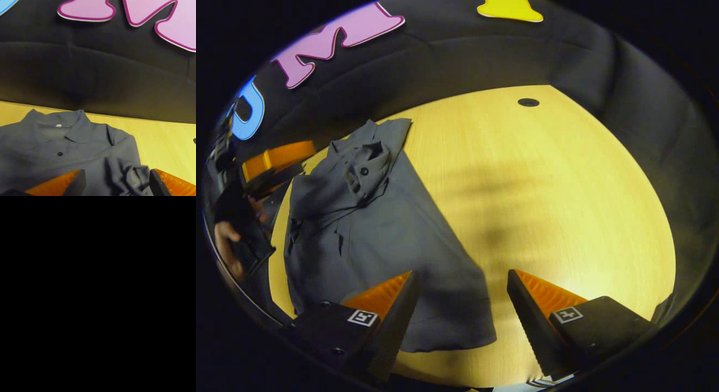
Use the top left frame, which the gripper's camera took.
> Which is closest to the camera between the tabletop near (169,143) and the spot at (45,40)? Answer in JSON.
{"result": "spot at (45,40)"}
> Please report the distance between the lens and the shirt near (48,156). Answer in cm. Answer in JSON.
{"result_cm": 26.7}
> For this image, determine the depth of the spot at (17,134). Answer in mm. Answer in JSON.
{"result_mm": 305}
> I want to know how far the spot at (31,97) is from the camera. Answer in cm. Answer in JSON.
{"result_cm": 39.9}
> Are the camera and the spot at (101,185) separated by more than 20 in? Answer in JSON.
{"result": false}
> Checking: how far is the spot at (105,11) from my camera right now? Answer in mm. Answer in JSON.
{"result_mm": 216}
